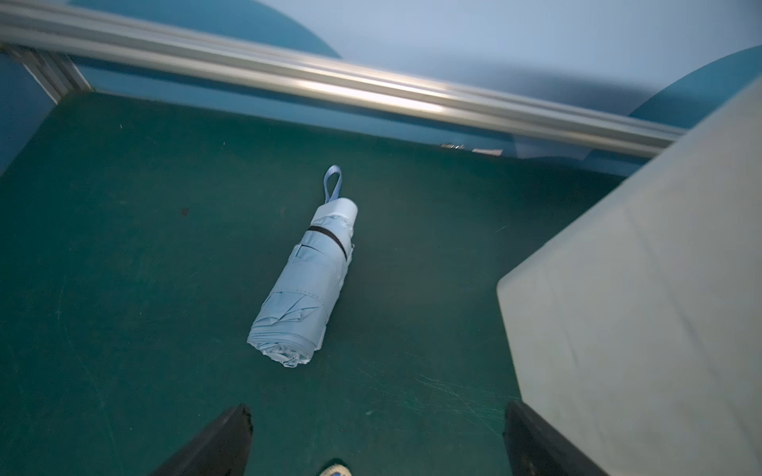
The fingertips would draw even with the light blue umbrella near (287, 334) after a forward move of 9.5 centimetres.
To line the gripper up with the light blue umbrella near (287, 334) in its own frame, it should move 6.8 centimetres to the left and 5.2 centimetres down.
